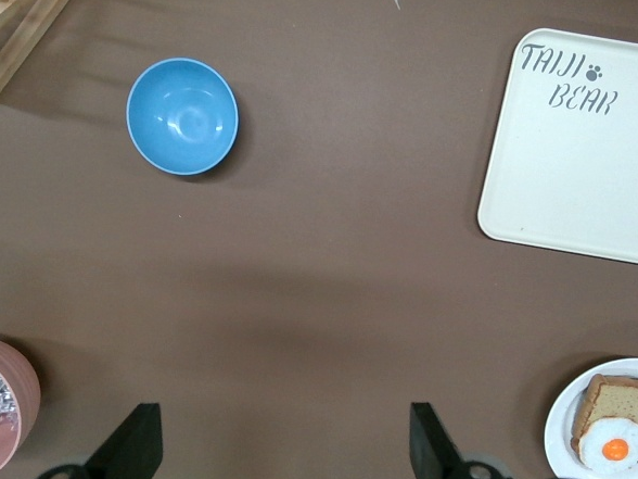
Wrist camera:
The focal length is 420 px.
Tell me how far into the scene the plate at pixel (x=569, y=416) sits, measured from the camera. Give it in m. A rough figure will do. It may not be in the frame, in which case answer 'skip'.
0.58 meters.
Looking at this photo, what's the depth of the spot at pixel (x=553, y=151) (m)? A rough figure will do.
0.55 meters.
